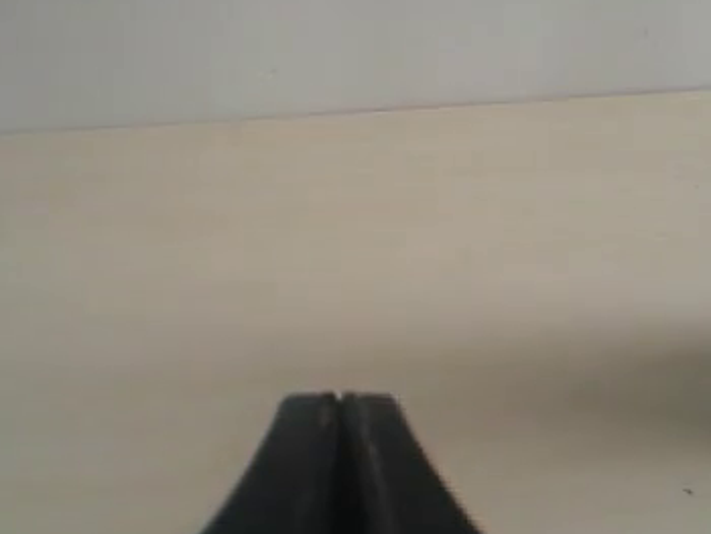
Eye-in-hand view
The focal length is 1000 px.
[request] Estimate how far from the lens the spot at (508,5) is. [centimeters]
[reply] around 64.9 cm
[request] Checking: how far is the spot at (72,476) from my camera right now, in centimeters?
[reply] around 39.9 cm
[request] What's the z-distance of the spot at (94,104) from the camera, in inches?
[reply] around 26.5 in
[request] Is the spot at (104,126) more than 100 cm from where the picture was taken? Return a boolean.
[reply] false
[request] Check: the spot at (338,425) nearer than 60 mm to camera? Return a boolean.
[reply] false
